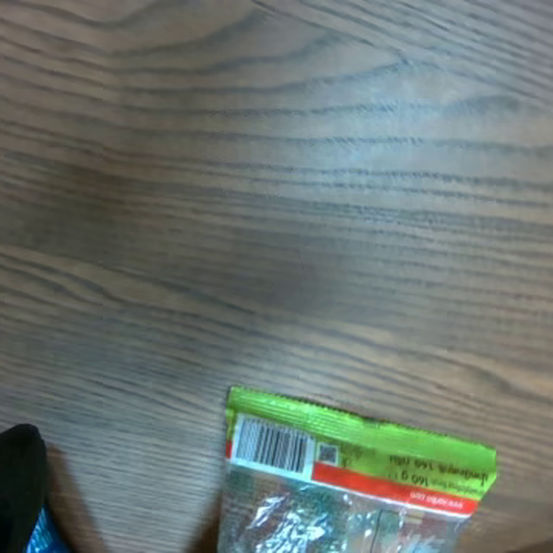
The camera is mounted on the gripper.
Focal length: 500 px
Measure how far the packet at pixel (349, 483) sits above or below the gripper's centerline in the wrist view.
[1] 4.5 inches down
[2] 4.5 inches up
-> [1] 4.5 inches down
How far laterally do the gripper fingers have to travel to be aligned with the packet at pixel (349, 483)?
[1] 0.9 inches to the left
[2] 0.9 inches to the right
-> [2] 0.9 inches to the right
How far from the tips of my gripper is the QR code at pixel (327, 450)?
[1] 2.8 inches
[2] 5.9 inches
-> [2] 5.9 inches
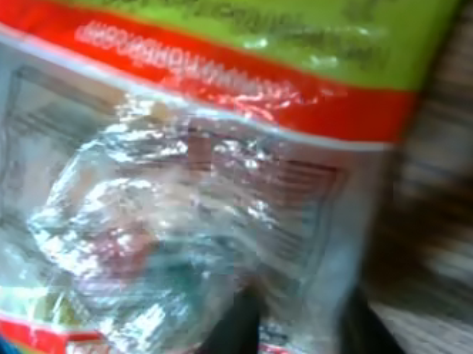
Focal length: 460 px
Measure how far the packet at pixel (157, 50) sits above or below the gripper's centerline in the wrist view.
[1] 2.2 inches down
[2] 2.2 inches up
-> [2] 2.2 inches up
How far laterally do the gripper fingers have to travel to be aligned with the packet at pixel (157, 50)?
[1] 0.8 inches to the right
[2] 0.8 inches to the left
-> [2] 0.8 inches to the left
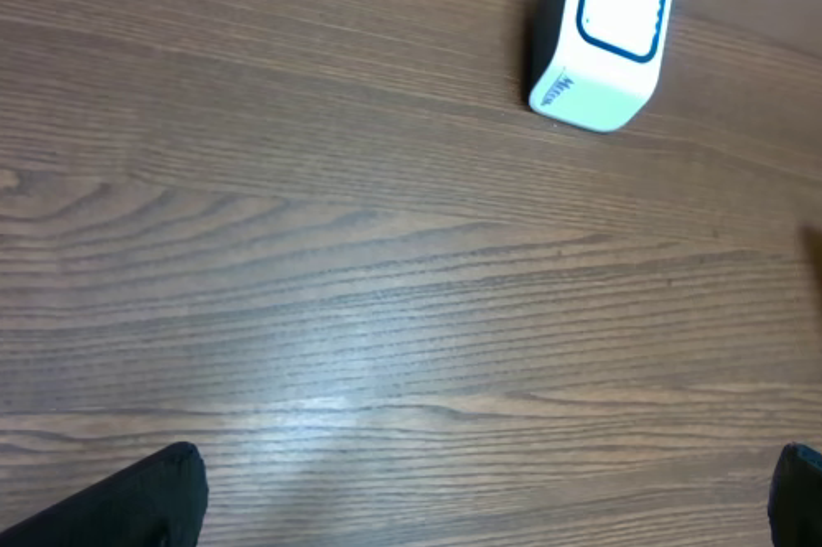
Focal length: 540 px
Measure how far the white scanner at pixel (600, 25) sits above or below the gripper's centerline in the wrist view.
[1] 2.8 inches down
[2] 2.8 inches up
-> [2] 2.8 inches up
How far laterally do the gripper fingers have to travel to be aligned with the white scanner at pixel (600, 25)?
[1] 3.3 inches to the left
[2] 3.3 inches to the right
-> [2] 3.3 inches to the right
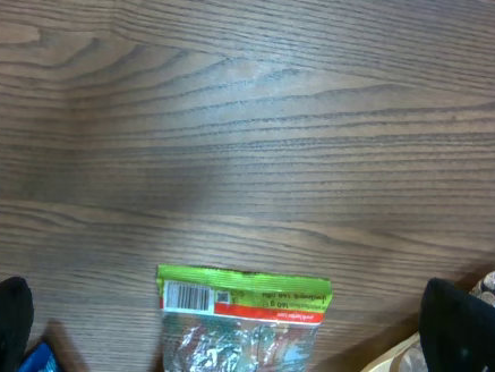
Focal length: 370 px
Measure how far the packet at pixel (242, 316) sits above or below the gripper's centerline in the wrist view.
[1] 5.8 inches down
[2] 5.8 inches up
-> [1] 5.8 inches down
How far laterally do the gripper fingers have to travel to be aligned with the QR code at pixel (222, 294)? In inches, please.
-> 0.1 inches to the right.
